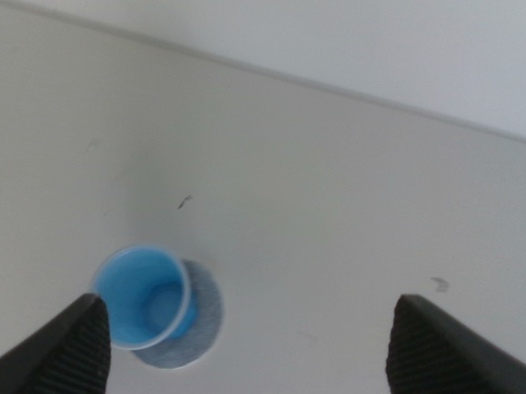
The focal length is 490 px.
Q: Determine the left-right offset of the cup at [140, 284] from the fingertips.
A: 7.1 cm to the left.
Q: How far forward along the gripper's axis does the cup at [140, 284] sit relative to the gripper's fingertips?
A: 23.3 cm.
